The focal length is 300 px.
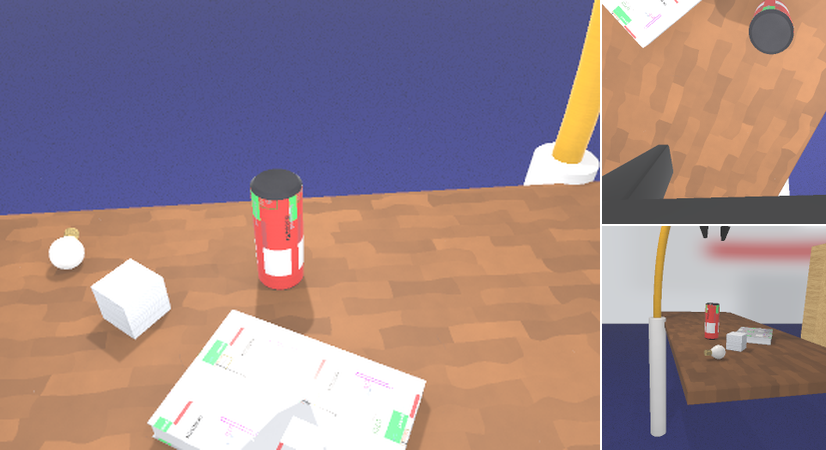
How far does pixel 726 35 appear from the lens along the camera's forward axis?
479 millimetres

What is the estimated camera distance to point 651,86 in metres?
0.545

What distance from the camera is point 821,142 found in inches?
50.20

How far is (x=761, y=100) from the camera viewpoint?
51.8cm

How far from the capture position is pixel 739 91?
0.518 metres
